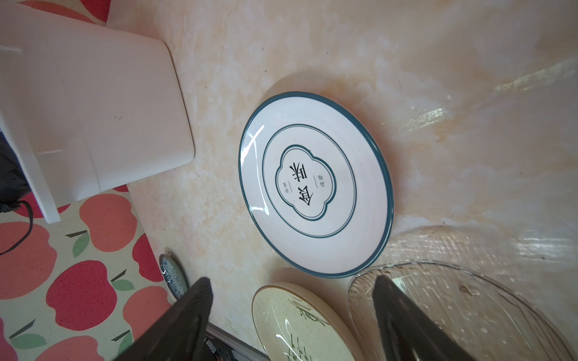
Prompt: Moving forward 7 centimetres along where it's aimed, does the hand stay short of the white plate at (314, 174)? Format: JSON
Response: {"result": true}

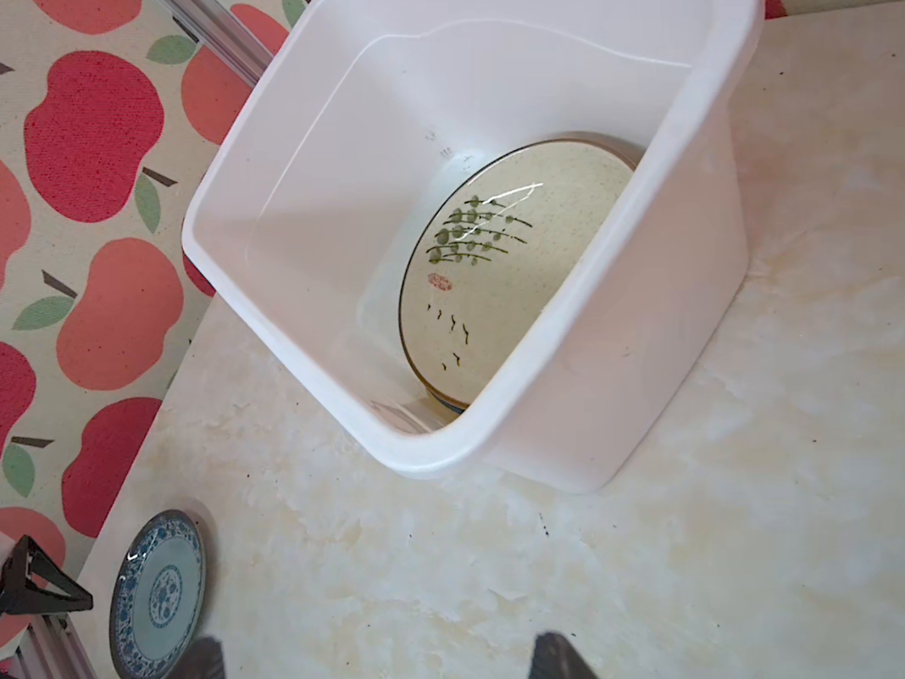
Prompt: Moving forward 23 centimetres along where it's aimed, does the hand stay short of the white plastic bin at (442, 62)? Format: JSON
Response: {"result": true}

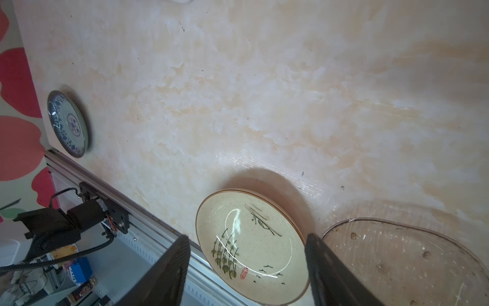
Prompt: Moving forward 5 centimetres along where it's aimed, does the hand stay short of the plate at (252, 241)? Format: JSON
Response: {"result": true}

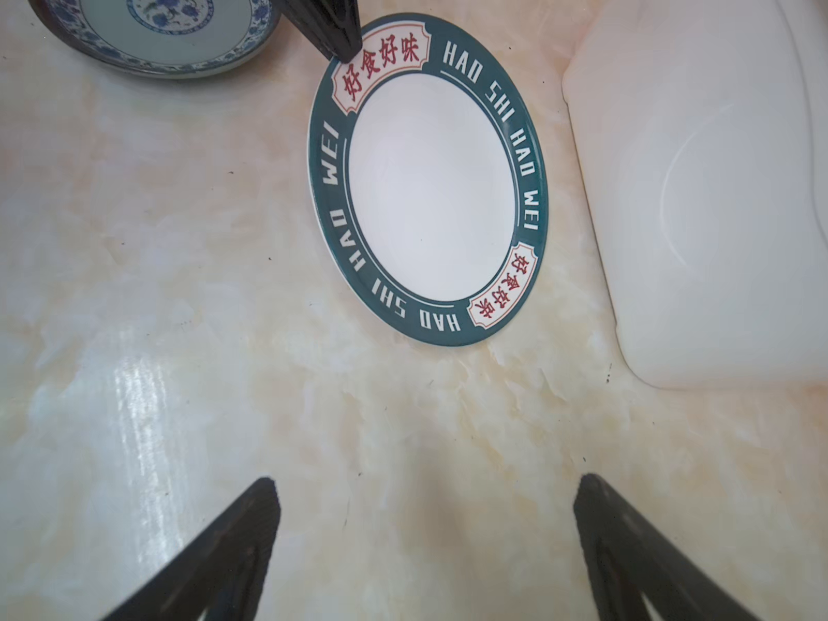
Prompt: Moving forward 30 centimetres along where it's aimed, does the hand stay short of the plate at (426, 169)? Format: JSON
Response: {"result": false}

